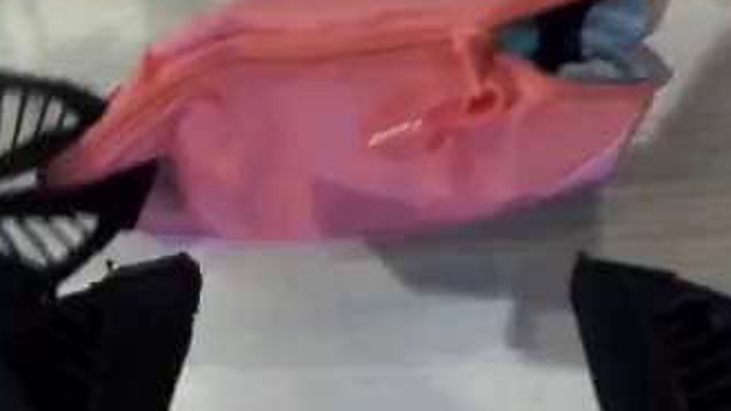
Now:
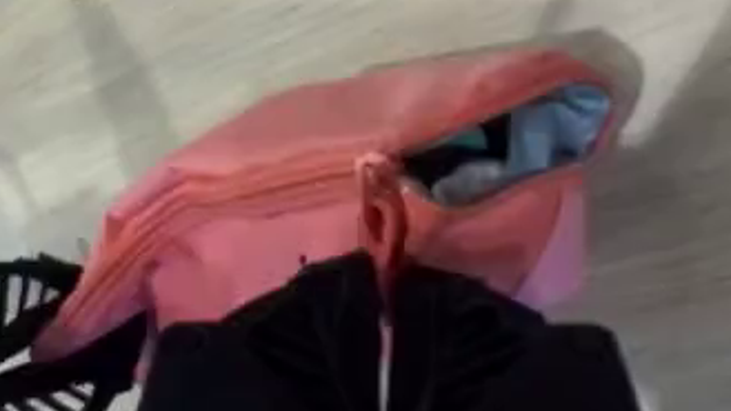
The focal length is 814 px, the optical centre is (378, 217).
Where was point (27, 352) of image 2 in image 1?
[35, 173]
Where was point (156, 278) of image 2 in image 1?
[185, 127]
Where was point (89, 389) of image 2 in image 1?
[92, 225]
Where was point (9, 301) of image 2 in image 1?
[27, 118]
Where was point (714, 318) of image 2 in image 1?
[704, 253]
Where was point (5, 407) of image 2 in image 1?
[7, 225]
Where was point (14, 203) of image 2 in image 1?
[24, 35]
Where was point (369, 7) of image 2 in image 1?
out of view
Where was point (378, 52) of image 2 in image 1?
out of view
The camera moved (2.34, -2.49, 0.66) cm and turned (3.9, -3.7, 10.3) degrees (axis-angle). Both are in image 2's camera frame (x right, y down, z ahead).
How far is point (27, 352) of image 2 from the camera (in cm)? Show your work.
Same point in image 1: (35, 173)
Lens distortion: small
With the camera's turn undone = (35, 173) rotated by (-3.9, 3.7, -10.3) degrees = (97, 284)
Parallax in x = 97 − 27 = 70 px
Pixels from centre = 97 − 378 = -281 px
Depth = (focal length × move right − pixels from centre × move ahead) / parallax = (814 × 2.34 − (-281) × 0.66) / 70 = (1904.76 − (-185.46)) / 70 = 2090.22 / 70 = 29.9 cm
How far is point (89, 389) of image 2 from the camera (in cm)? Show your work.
Same point in image 1: (92, 225)
Lens distortion: small
With the camera's turn undone = (92, 225) rotated by (-3.9, 3.7, -10.3) degrees = (159, 325)
Parallax in x = 159 − 89 = 70 px
Pixels from centre = 159 − 378 = -219 px
Depth = (focal length × move right − pixels from centre × move ahead) / parallax = (814 × 2.34 − (-219) × 0.66) / 70 = (1904.76 − (-144.54)) / 70 = 2049.3 / 70 = 29.3 cm
